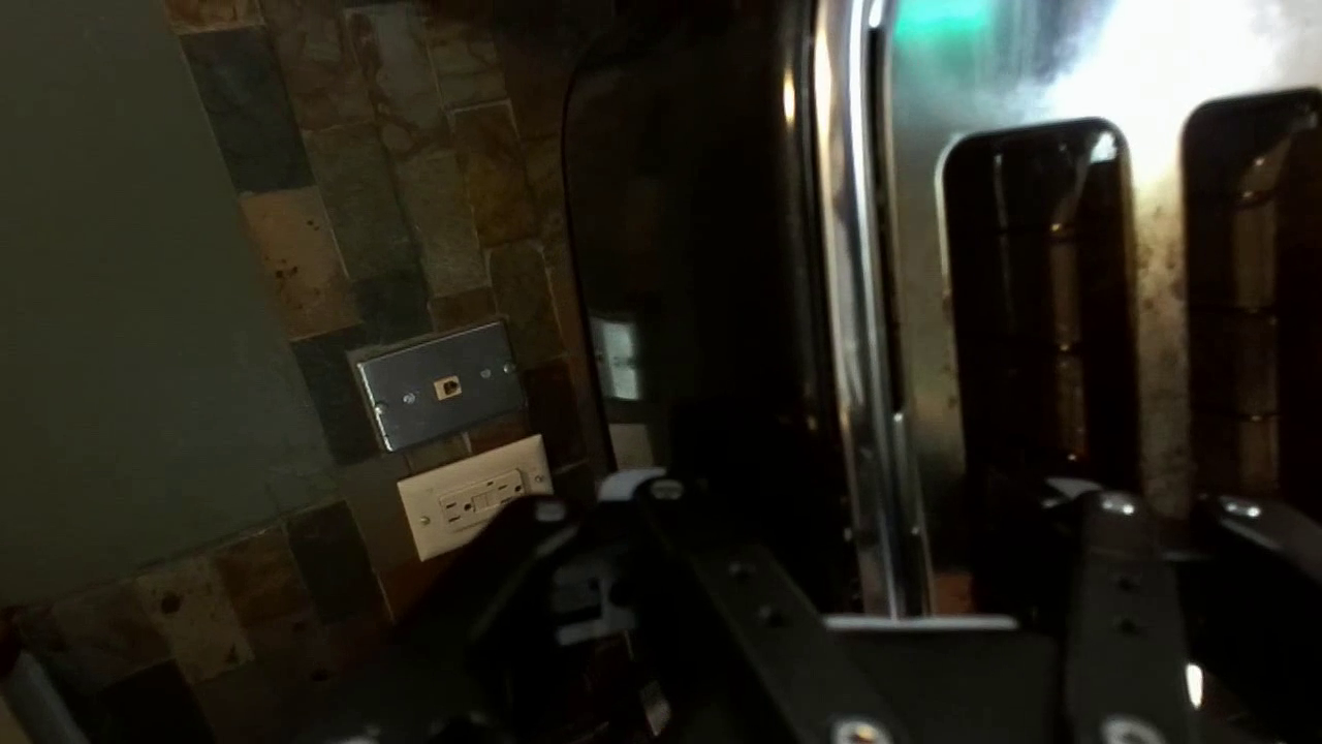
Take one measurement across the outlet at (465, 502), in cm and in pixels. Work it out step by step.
Actual size ~ 12.0 cm
Endpoints: (408, 522), (550, 474)
Apparent size = sqrt((550 - 408)**2 + (522 - 474)**2) = 150 px
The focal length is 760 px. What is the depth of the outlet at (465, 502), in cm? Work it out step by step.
Depth = focal length * actual size / apparent size = 760 * 12.0 / 150 = 60.8 cm
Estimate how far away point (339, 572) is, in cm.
59.5
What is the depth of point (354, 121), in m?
0.52
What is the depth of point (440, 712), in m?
0.08
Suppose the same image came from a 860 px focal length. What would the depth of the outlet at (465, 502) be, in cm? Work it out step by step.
Depth = focal length * actual size / apparent size = 860 * 12.0 / 150 = 68.8 cm
